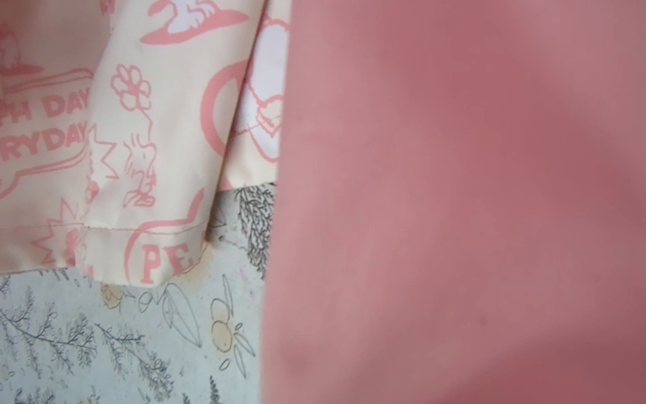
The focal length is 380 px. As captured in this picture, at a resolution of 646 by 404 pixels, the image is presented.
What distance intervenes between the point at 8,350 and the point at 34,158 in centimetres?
15.3

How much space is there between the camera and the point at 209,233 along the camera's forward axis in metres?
0.144

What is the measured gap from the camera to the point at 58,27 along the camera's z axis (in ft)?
0.546

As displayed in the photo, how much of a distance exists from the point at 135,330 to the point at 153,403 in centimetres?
2.9

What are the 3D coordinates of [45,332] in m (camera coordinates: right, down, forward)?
(-0.147, 0.064, 0.234)

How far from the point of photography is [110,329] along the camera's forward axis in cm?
19.2

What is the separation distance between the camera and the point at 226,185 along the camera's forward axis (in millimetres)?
134

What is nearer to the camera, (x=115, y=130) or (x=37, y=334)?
(x=115, y=130)

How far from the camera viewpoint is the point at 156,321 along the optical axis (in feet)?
0.552

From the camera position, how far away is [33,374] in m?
0.248

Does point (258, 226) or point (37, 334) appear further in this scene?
point (37, 334)

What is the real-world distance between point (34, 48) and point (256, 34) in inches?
4.29

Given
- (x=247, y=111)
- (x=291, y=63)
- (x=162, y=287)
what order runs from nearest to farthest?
(x=291, y=63) < (x=247, y=111) < (x=162, y=287)

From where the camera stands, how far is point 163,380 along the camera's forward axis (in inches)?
6.66

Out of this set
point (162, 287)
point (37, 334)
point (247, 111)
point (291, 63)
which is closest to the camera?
point (291, 63)

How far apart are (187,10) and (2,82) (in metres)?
0.102

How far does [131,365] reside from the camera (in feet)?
0.600

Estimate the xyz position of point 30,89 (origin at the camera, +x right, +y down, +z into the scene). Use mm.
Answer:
(-120, -45, 173)

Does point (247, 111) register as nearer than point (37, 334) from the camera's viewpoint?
Yes

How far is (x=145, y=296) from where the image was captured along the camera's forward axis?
17.2cm

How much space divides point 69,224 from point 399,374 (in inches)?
6.29

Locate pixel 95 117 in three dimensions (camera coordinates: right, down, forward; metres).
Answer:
(-0.082, -0.030, 0.150)
